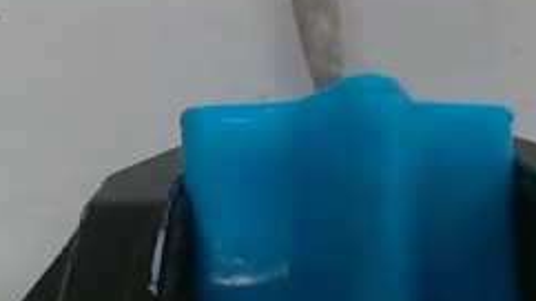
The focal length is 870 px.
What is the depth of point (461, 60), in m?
0.11
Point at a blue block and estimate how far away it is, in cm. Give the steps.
Position in the image: (353, 246)
Endpoints: (198, 258), (512, 240)
Span in pixels = √((512 - 198)² + (258 - 240)²) = 315 px
True span ≈ 2.9 cm
Distance from the camera = focal length × true span / span in pixels = 870 × 2.9 / 315 = 8.0 cm
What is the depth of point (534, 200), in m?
0.08
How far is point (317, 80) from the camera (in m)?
0.10
